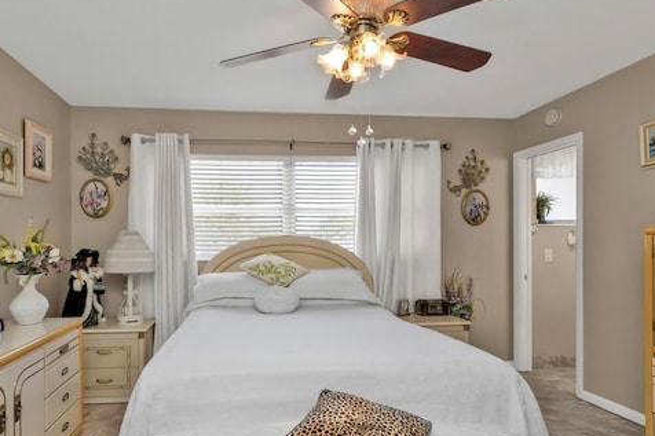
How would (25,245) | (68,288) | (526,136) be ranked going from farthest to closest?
(526,136) > (68,288) > (25,245)

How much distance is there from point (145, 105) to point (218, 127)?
0.67 meters

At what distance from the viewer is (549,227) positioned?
4461 mm

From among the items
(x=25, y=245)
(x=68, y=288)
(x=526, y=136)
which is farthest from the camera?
(x=526, y=136)

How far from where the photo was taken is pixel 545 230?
175 inches

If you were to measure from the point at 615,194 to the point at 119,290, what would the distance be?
420 cm

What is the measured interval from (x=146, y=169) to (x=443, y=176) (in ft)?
9.48

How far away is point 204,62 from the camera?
2816 mm

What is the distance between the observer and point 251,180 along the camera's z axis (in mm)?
3899

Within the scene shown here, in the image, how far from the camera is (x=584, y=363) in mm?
3458

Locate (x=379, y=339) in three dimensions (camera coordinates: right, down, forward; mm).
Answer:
(280, 676, 2259)

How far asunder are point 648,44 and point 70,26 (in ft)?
11.7

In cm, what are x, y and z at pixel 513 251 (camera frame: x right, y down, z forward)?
(186, 34, 424)

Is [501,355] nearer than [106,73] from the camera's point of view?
No

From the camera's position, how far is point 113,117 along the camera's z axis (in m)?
3.68

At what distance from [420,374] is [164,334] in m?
2.48

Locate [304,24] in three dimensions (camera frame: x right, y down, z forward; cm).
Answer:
(-14, -109, 236)

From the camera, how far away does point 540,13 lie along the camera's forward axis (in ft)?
7.72

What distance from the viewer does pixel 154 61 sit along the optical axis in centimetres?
277

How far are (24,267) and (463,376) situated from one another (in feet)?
8.25

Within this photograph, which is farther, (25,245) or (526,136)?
(526,136)

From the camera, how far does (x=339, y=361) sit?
6.18 feet

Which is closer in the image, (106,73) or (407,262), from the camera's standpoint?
(106,73)
